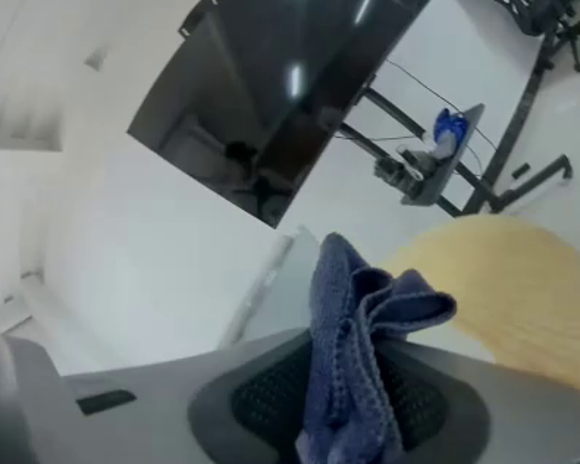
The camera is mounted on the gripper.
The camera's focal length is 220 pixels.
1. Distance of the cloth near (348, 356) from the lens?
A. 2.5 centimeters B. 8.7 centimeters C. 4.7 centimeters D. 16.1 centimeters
B
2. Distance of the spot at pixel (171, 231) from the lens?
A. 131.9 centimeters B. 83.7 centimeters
A
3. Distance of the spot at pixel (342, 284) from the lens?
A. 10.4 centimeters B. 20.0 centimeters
A
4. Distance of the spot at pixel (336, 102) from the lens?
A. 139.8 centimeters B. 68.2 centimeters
B
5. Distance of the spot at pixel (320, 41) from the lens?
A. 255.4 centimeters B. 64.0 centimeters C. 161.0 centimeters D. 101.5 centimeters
B
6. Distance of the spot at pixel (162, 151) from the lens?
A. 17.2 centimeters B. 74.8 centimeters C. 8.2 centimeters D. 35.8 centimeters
B
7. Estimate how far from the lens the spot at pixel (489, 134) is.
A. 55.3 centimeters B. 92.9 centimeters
B
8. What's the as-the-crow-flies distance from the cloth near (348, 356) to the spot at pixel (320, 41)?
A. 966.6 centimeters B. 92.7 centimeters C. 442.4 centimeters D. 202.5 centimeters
B
